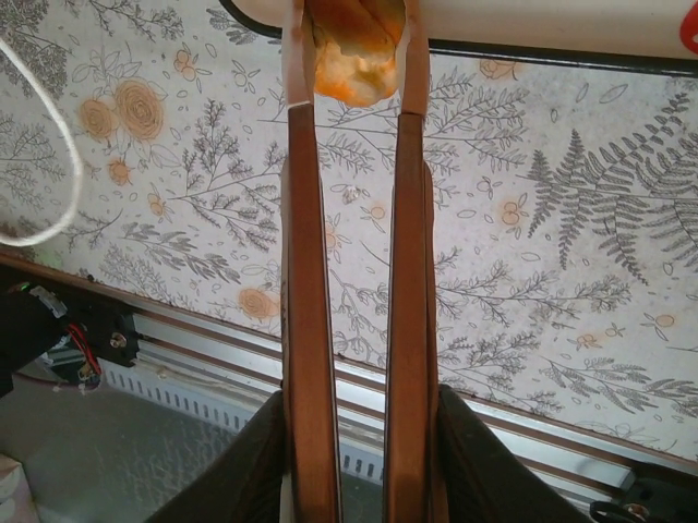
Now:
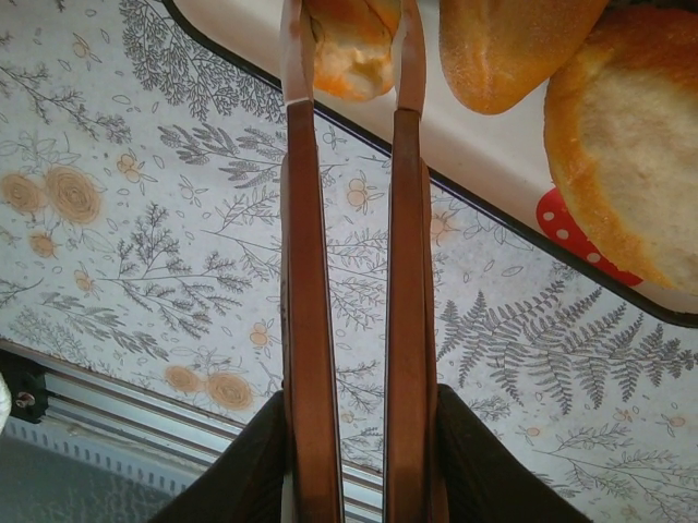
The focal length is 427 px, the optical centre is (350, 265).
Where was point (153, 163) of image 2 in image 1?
[206, 54]
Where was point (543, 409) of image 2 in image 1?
[676, 285]
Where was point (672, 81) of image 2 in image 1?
out of view
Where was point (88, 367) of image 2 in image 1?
[169, 302]
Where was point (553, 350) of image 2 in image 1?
[682, 197]
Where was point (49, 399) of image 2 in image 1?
[139, 342]
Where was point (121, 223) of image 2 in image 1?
[183, 131]
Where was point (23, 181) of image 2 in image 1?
[97, 105]
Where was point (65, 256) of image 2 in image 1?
[139, 180]
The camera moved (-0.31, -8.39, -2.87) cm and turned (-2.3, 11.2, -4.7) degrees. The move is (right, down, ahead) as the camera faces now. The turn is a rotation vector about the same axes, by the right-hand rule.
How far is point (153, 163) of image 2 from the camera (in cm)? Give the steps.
Match in image 1: (206, 54)
Lens distortion: small
Without the rotation = (206, 54) rotated by (2.3, -11.2, 4.7) degrees = (122, -4)
Shift in y = -4 - 163 = -167 px
Pixels from centre = -4 - 265 = -269 px
Depth = (focal length * move down - pixels from centre * move ahead) / shift = (427 * (-8.39) - (-269) * (-2.87)) / (-167) = (-3582.53 - 772.03) / (-167) = -4354.56 / (-167) = 26.1 cm
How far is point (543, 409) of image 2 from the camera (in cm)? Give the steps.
Match in image 1: (676, 285)
Lens distortion: small
Without the rotation = (676, 285) rotated by (2.3, -11.2, 4.7) degrees = (558, 287)
Shift in y = 287 - 409 = -122 px
Pixels from centre = 287 - 265 = 22 px
Depth = (focal length * move down - pixels from centre * move ahead) / shift = (427 * (-8.39) - 22 * (-2.87)) / (-122) = (-3582.53 - (-63.14)) / (-122) = -3519.39 / (-122) = 28.8 cm
